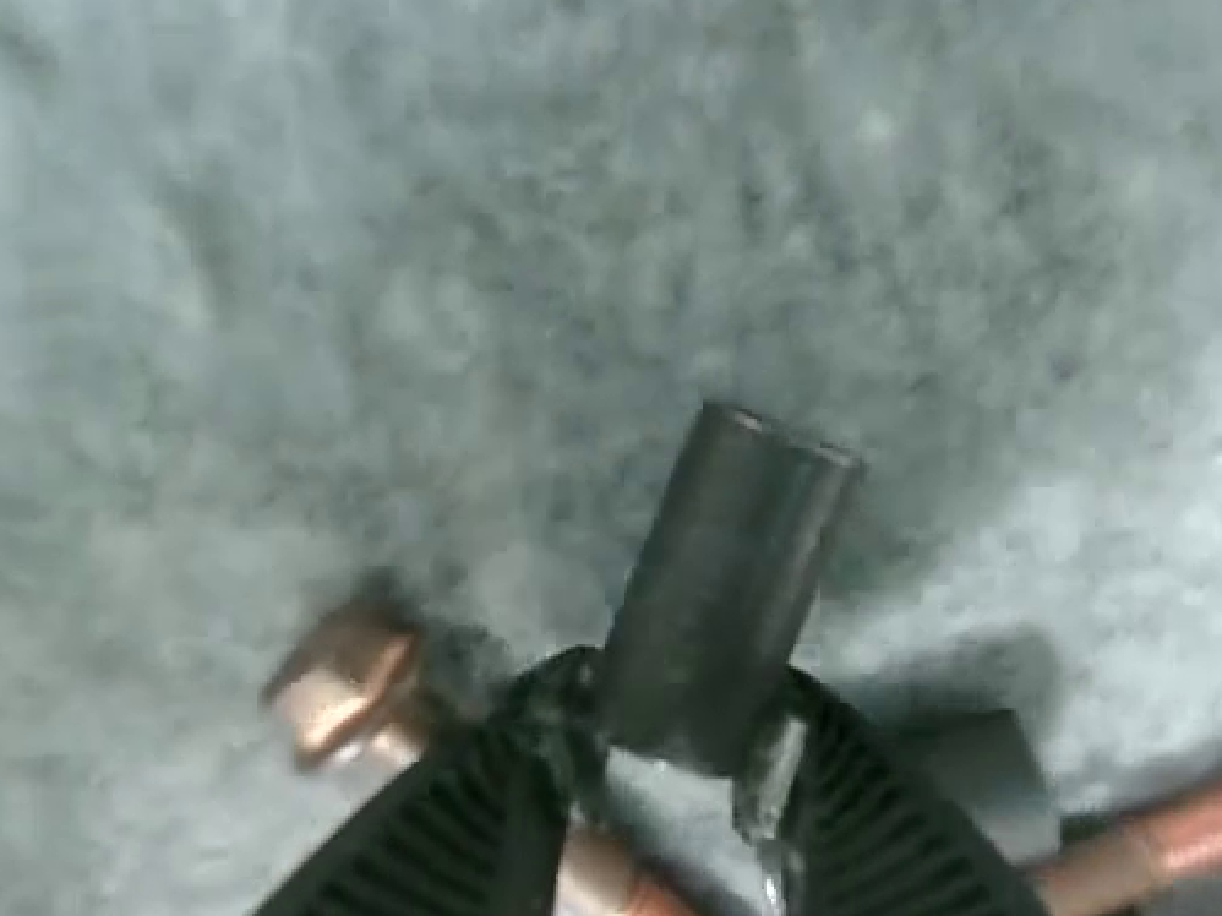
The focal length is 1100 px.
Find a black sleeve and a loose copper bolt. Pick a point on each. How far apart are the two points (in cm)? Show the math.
Black sleeve: at (723, 576), depth ≈ 10.7 cm
Loose copper bolt: at (356, 684), depth ≈ 11.3 cm
Offset across the image ≈ 3.9 cm
Depth offset = 11.3 - 10.7 = 0.6 cm
Distance = √(offset across the image² + depth offset²) = √(3.9² + 0.6²) = 3.9 cm
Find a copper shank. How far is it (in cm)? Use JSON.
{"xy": [1206, 829], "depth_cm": 13.8}
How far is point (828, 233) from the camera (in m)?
0.117
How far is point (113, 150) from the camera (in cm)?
10.7
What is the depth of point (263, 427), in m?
0.117
